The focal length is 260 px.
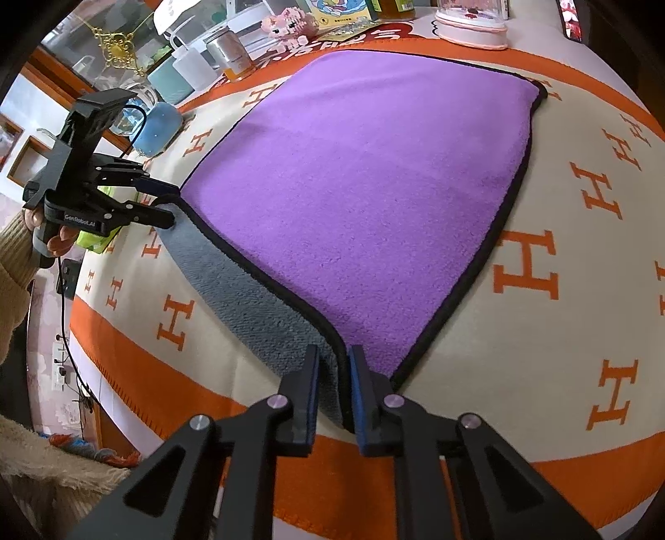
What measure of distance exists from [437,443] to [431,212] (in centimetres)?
12.5

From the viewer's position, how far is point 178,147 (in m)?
0.301

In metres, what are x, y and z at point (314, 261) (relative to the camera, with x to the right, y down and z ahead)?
(-0.012, -0.015, 0.158)

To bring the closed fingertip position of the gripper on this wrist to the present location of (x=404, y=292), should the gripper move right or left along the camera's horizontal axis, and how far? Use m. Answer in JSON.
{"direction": "right", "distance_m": 0.037}

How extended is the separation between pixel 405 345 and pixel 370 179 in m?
0.110

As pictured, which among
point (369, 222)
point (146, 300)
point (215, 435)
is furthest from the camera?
point (146, 300)

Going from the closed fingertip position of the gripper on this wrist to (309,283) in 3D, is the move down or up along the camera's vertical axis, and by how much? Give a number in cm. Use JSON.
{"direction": "up", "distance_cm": 3.8}

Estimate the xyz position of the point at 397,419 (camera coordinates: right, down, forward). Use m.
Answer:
(0.020, 0.042, 0.071)

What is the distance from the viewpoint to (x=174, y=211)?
214 millimetres

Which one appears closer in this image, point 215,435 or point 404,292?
point 215,435

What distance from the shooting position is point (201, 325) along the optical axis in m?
0.182

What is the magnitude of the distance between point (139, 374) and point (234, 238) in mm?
184

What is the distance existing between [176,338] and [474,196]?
9.95 inches

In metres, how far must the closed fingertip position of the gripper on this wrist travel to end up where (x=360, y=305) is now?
0.031

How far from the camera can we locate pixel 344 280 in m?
0.148

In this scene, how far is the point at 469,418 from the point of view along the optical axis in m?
0.065

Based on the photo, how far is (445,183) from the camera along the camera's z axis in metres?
0.143

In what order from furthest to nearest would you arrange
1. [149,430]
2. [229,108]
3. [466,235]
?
[229,108]
[149,430]
[466,235]

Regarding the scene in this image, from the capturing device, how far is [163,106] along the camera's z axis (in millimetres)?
273

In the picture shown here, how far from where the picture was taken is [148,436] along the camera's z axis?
0.176 metres

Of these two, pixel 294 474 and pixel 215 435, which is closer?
pixel 215 435

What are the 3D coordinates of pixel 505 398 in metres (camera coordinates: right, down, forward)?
(0.093, 0.061, 0.105)

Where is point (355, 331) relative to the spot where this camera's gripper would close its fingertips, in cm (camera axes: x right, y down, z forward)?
(1.1, -1.1, 0.9)

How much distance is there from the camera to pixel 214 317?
0.588ft

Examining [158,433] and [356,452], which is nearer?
[356,452]

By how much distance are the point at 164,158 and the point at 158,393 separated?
35.3 cm
